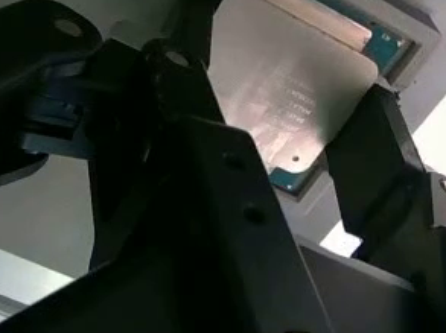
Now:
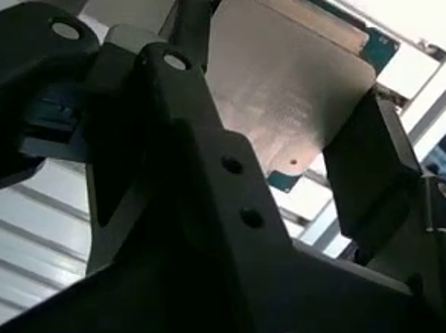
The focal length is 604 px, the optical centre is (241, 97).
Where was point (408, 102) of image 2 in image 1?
out of view
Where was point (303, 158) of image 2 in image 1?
moved
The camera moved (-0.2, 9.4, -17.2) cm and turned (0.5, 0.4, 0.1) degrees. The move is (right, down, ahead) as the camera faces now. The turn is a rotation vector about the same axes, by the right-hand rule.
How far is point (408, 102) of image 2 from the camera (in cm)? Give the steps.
Match in image 1: out of view, so can't triangulate
Depth ≈ 40.0 cm
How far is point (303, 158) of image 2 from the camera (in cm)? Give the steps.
Match in image 1: it moved, so can't triangulate
Depth ≈ 15.5 cm
